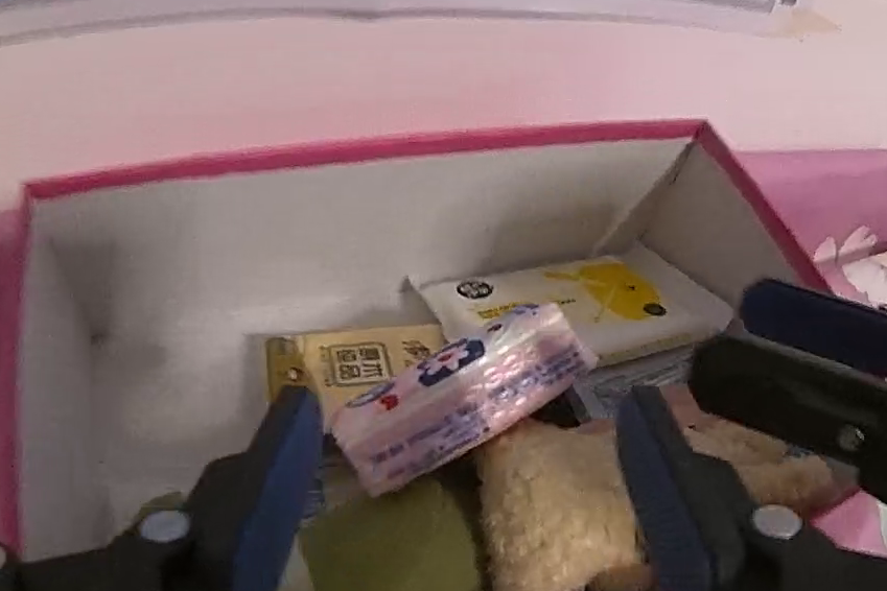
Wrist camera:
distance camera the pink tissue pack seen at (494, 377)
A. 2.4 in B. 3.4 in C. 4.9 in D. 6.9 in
D. 6.9 in
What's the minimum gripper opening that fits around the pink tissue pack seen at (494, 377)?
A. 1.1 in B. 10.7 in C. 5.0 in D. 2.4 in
A. 1.1 in
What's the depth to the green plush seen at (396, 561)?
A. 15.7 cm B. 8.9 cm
A. 15.7 cm
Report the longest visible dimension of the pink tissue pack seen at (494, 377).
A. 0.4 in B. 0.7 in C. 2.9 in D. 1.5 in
C. 2.9 in
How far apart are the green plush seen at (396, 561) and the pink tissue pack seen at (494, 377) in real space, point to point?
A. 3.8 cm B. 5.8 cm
B. 5.8 cm
